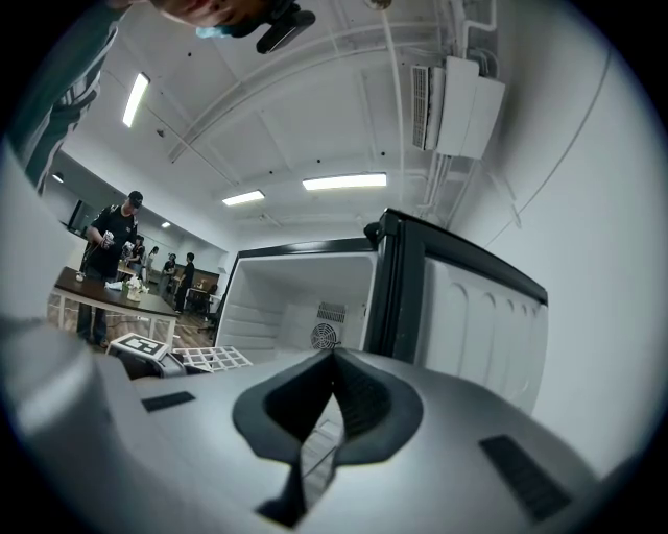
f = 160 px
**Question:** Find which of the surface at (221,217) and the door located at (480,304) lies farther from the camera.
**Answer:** The surface at (221,217), I'd say.

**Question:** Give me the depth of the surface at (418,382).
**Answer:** Depth: 0.06 m.

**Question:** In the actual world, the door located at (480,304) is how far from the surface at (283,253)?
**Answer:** 0.30 m or so.

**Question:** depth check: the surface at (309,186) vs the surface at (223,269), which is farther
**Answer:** The surface at (223,269) is more distant.

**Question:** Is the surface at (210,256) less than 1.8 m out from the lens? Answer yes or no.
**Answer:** no

